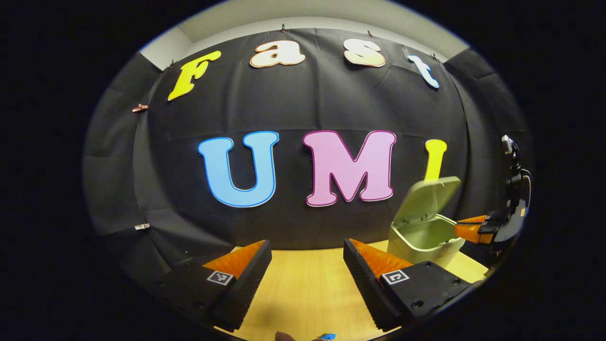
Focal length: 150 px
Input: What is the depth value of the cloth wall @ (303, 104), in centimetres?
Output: about 48.4 centimetres
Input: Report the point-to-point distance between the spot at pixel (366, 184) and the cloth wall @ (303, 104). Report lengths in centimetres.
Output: about 40.9 centimetres
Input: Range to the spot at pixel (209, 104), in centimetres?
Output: about 47.1 centimetres
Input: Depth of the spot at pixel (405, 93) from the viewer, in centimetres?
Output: about 45.8 centimetres
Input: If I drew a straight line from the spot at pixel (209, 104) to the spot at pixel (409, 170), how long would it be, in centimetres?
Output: about 87.8 centimetres
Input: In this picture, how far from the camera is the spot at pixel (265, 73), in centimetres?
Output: about 46.1 centimetres
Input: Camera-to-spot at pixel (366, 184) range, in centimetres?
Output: about 54.0 centimetres
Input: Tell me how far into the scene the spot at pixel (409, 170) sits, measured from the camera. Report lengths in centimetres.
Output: about 51.9 centimetres
